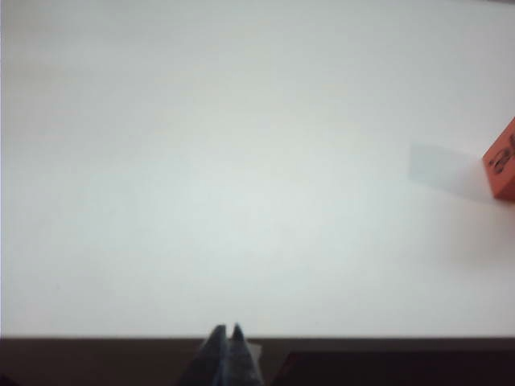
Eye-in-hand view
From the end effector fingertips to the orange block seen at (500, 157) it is 0.298m.
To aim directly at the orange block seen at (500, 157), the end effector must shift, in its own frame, down.
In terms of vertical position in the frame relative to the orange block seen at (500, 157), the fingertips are further down.
